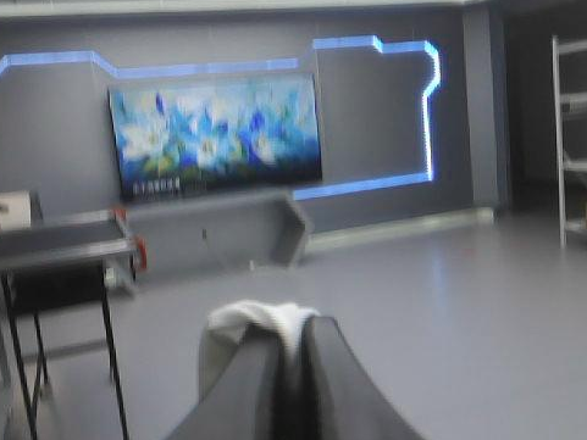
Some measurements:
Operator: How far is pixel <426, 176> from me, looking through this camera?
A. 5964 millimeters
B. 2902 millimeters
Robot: A
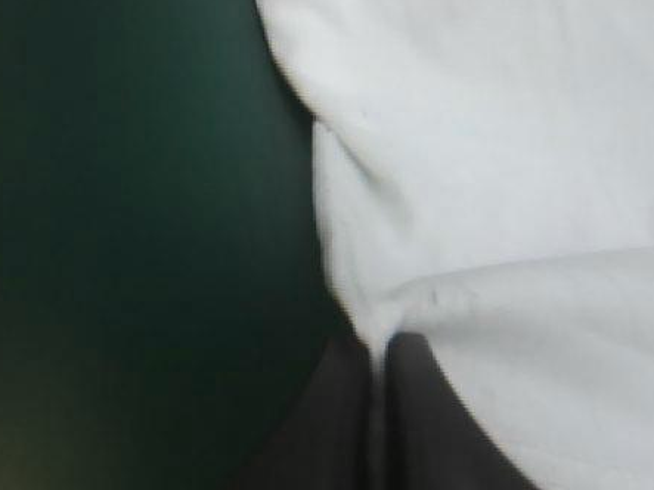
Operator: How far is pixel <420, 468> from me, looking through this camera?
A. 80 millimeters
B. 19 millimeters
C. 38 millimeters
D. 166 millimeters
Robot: A
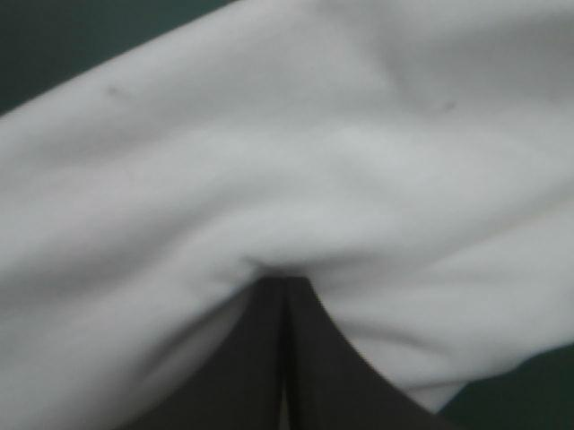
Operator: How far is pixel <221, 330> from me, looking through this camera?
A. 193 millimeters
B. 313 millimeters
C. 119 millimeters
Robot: C
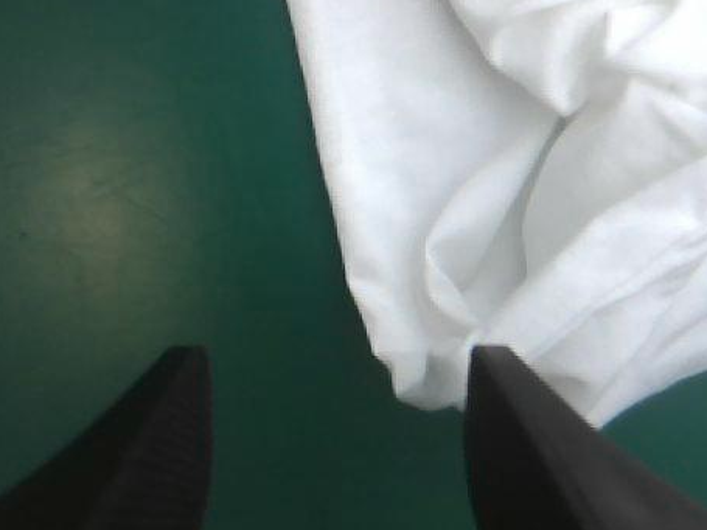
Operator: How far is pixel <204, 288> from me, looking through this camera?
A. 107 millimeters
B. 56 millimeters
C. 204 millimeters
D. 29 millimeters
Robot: C
